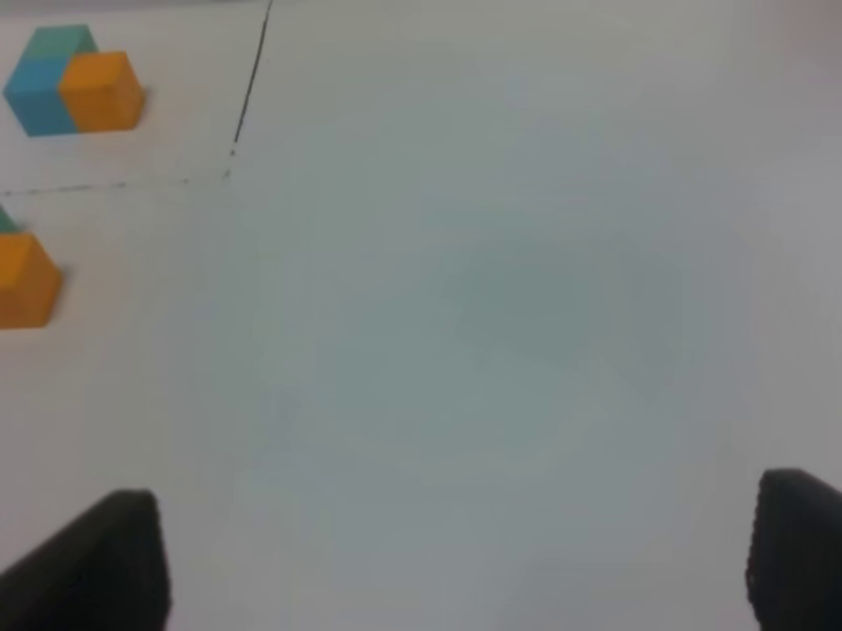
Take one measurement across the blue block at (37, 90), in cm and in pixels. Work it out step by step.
Real size: about 5.0 cm
Opposite edges: (34, 59), (43, 134)
Size in pixels = sqrt((43 - 34)^2 + (134 - 59)^2) = 76 px
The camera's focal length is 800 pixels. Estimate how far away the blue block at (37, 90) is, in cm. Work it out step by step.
Depth = focal length * real size / size in pixels = 800 * 5.0 / 76 = 52.6 cm
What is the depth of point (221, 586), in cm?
35.3
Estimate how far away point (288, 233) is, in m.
0.49
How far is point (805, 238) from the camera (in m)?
0.47
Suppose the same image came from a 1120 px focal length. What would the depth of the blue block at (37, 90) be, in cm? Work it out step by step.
Depth = focal length * real size / size in pixels = 1120 * 5.0 / 76 = 73.7 cm
